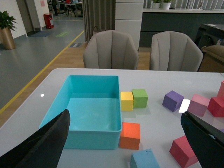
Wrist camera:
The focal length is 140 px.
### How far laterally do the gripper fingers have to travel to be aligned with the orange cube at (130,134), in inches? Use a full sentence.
Compared with the fingertips, the orange cube at (130,134) sits off to the side by 1.9in to the right.

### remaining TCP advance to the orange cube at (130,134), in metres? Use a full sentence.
To be level with the orange cube at (130,134), the gripper must still advance 0.220m.

